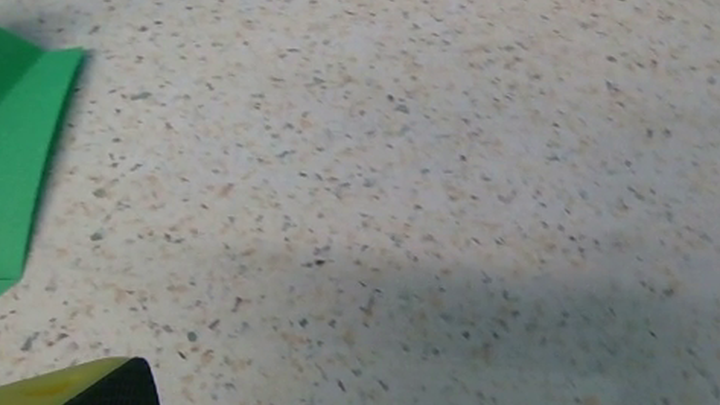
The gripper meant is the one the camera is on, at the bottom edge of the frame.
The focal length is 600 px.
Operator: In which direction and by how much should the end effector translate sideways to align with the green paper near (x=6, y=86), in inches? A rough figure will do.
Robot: Probably 6 inches left.
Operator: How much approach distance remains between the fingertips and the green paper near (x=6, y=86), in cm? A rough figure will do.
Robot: 15 centimeters.
